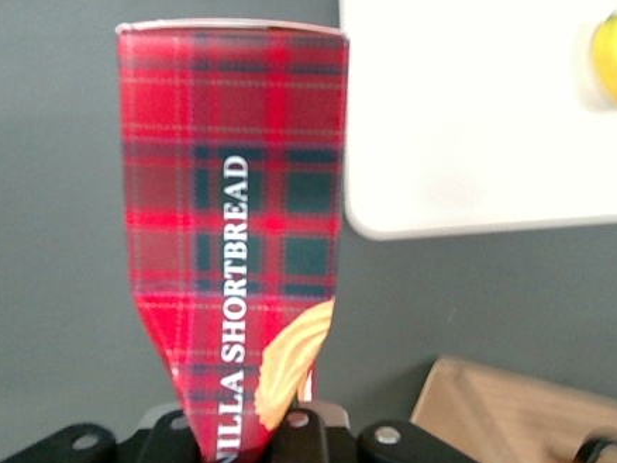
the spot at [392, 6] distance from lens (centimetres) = 42.5
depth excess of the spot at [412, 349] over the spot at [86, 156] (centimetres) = 9.6
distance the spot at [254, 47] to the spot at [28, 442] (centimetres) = 55.6
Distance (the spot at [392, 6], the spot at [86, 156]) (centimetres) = 27.6
